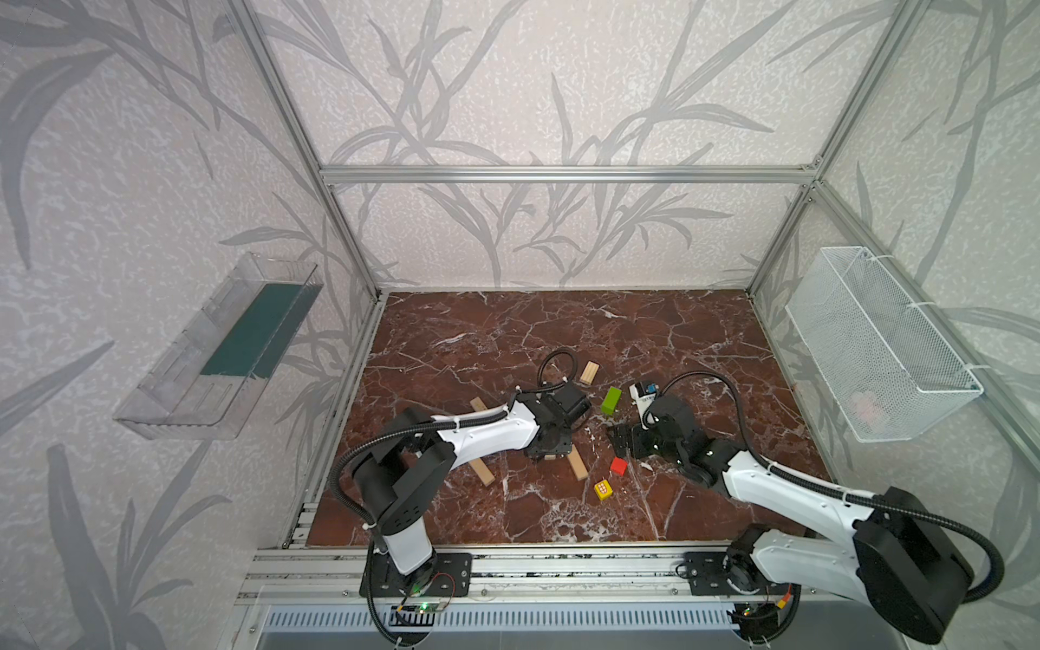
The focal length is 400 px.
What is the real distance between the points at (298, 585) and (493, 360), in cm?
60.7
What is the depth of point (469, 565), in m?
0.76
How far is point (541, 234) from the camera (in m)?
1.13
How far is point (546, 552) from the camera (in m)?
0.79
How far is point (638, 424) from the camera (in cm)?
77.7
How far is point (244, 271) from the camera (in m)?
0.78
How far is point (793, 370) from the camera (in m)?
1.10
